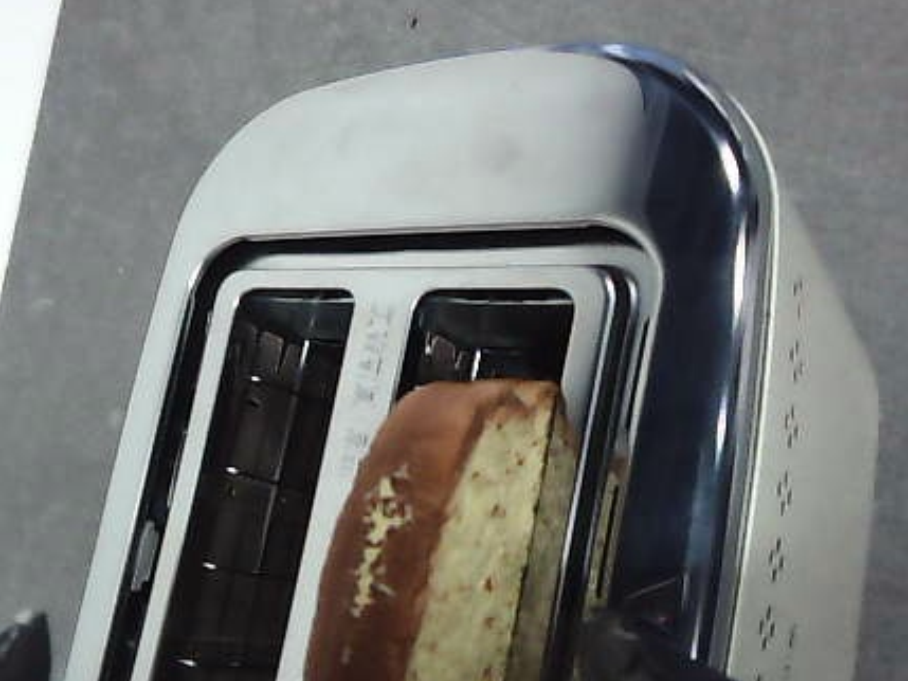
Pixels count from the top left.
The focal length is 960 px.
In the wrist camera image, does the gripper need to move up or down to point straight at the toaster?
Up.
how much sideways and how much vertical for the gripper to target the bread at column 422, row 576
0.6 in right and 0.0 in up to line up with the bread.
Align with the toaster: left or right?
From what I can see, right.
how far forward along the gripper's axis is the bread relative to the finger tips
0.7 in.
